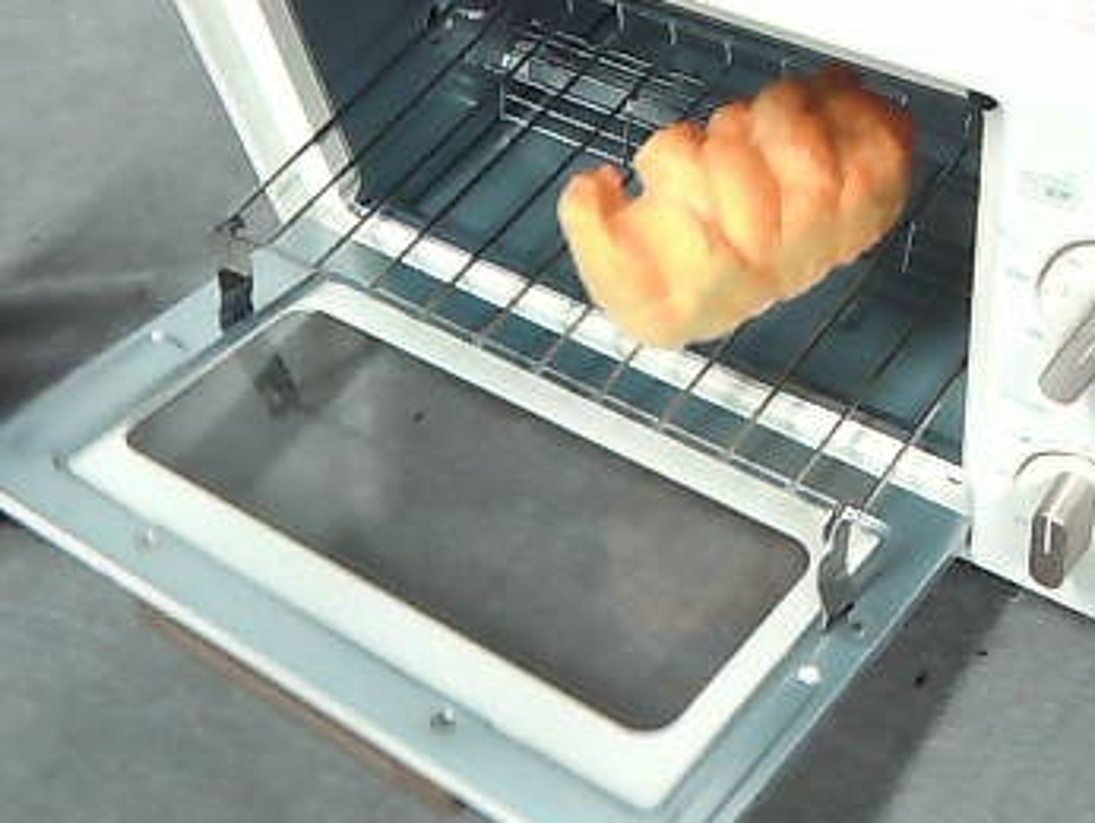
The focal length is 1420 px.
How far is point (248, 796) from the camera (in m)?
0.458
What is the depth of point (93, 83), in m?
0.677
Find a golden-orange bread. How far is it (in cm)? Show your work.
Pixel: (754, 204)
Edge pixels: (586, 289), (907, 117)
Apparent size = √((907 - 586)² + (289 - 117)²) = 364 px
Physical size ≈ 9.8 cm
Depth = focal length · physical size / apparent size = 1420 · 9.8 / 364 = 38.2 cm
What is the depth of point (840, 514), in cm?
42.4
